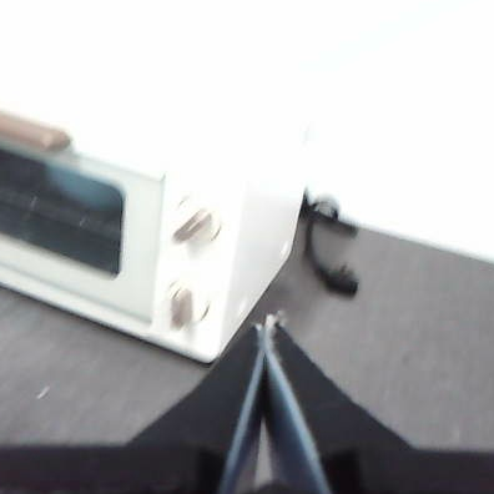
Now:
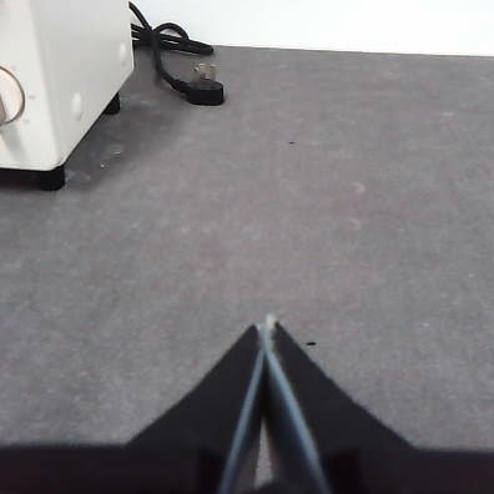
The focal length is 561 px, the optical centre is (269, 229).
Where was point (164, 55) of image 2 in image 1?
[316, 232]
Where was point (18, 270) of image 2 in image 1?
hidden
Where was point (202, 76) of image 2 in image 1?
[342, 271]
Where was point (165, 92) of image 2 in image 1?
[308, 273]
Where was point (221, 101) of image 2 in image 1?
[353, 294]
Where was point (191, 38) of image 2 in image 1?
[340, 219]
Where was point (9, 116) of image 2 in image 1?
[194, 319]
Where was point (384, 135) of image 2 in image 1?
[492, 371]
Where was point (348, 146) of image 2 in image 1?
[455, 377]
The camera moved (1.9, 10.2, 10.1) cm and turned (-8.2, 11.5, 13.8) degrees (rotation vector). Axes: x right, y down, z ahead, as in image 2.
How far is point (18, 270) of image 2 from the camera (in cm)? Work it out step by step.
In image 1: hidden, so can't triangulate
Estimated depth ≈ 32.6 cm
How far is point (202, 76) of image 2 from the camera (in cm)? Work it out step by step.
In image 1: (342, 271)
Lens distortion: small
Corrected for the turn = (342, 271) rotated by (8.2, -11.5, -13.8) degrees = (228, 186)
Shift in y = 186 - 76 = 110 px
Pixels from centre = 186 - 229 = -43 px
Depth = (focal length * move down - pixels from centre * move ahead) / shift = (561 * 10.2 - (-43) * 10.1) / 110 = (5722.2 - (-434.3)) / 110 = 6156.5 / 110 = 56.0 cm
